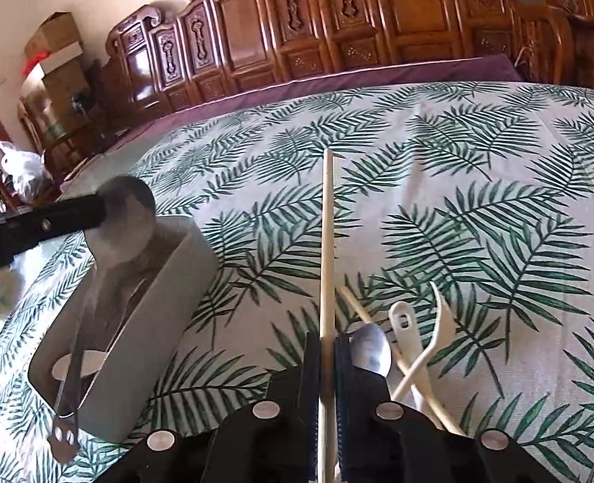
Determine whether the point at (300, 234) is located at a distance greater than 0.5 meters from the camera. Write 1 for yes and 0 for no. 0
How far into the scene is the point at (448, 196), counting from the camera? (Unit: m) 0.285 meters
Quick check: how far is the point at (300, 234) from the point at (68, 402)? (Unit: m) 0.241 meters
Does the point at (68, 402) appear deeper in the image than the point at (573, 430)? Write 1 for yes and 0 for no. 1
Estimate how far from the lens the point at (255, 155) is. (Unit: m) 0.480 meters
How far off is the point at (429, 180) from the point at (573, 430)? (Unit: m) 0.256 meters
